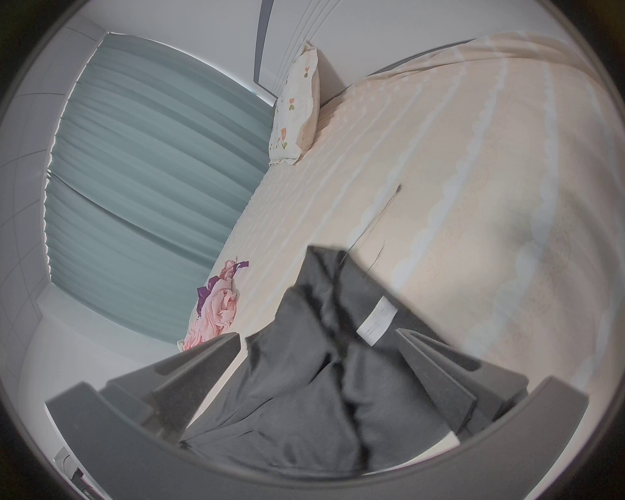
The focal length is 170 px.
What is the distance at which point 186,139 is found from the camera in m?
1.021

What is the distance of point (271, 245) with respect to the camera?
386 millimetres

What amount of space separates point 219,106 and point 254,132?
37.9 cm

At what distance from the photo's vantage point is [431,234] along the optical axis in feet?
0.393

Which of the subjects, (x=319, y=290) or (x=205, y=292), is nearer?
(x=319, y=290)

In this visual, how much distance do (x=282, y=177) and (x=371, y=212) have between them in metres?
0.519

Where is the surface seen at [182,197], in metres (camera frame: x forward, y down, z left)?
(1.228, -0.459, 1.150)

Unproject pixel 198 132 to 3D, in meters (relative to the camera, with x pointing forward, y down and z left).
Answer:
(1.037, -0.958, 0.931)

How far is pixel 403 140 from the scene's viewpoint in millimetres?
188

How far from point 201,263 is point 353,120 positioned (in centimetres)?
177.9

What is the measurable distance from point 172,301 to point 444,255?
91.51 inches

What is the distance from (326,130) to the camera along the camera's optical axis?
0.464 metres

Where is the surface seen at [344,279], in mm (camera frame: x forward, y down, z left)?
(172, 31, -34)

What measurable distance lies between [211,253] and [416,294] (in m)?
1.800

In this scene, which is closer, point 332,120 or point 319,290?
point 319,290

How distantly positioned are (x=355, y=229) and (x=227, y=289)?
436 mm

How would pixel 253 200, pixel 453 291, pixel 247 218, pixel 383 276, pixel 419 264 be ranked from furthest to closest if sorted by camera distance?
pixel 253 200
pixel 247 218
pixel 383 276
pixel 419 264
pixel 453 291

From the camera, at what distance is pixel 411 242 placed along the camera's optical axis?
0.132 metres

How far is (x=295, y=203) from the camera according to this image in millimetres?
379

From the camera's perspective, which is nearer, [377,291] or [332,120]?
[377,291]

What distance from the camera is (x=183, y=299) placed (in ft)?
5.264

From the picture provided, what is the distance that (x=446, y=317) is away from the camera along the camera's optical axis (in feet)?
0.290

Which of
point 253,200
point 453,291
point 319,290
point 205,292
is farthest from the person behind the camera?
point 253,200
